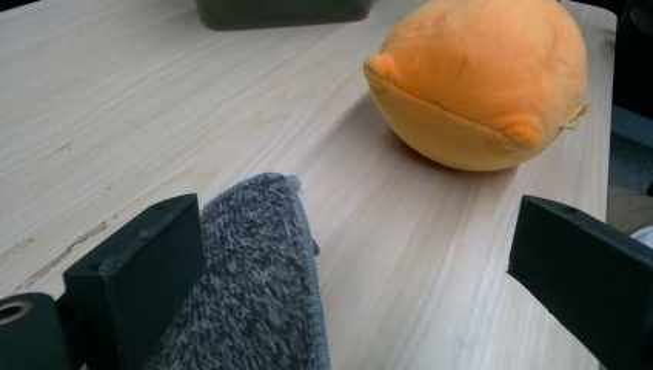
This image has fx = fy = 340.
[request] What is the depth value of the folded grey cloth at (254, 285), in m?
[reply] About 0.121 m
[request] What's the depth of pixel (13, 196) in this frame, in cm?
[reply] About 20.8 cm
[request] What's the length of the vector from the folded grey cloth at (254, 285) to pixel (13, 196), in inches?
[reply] About 7.6 in
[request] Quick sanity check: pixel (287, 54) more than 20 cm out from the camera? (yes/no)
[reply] Yes
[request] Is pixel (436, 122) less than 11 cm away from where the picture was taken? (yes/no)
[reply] No
